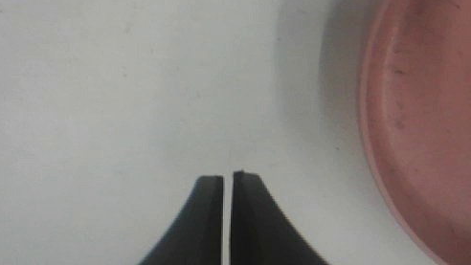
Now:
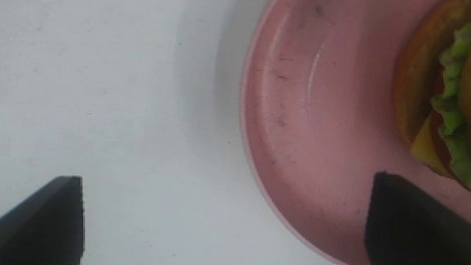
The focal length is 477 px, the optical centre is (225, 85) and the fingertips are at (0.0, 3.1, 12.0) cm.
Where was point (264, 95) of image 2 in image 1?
[383, 95]
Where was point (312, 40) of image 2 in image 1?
[434, 28]
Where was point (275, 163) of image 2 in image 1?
[394, 171]
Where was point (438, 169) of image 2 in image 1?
out of view
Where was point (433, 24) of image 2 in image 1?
out of view
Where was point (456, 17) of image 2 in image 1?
out of view
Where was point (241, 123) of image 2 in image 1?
[362, 129]
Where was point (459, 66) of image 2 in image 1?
out of view
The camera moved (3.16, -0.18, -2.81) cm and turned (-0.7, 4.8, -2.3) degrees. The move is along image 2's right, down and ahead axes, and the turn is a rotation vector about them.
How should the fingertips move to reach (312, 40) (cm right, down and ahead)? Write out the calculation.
Same point in image 1: (434, 28)
Lens distortion: small
Corrected for the turn = (434, 28) rotated by (0.7, -4.8, 2.3) degrees = (390, 31)
Disparity in x = 390 - 312 = 78 px
Pixels from centre = 390 - 225 = 165 px
Depth = (focal length · move right - pixels from centre · move ahead) / disparity = (477 · 3.16 - 165 · (-2.81)) / 78 = (1507.32 - (-463.65)) / 78 = 1970.97 / 78 = 25.3 cm
Right of the camera = (x - centre x) · depth / focal length = (312 - 225) · 25.3 / 477 = 4.6 cm
Down from the camera = (y - centre y) · depth / focal length = (40 - 85) · 25.3 / 477 = -2.4 cm
From the fingertips = (right, down, depth) - fingertips = (4.6, -2.4, 25.3) - (0.0, 3.1, 12.0) = (4.6, -5.5, 13.3) cm
Between the fingers? no
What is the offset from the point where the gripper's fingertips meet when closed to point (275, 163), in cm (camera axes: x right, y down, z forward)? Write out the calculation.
Same point in image 1: (394, 171)
Lens distortion: small
Corrected for the turn = (394, 171) rotated by (0.7, -4.8, 2.3) degrees = (347, 169)
Disparity in x = 347 - 275 = 72 px
Pixels from centre = 347 - 225 = 122 px
Depth = (focal length · move right - pixels from centre · move ahead) / disparity = (477 · 3.16 - 122 · (-2.81)) / 72 = (1507.32 - (-342.82)) / 72 = 1850.14 / 72 = 25.7 cm
Right of the camera = (x - centre x) · depth / focal length = (275 - 225) · 25.7 / 477 = 2.7 cm
Down from the camera = (y - centre y) · depth / focal length = (163 - 85) · 25.7 / 477 = 4.2 cm
From the fingertips = (right, down, depth) - fingertips = (2.7, 4.2, 25.7) - (0.0, 3.1, 12.0) = (2.7, 1.1, 13.7) cm
Between the fingers? no
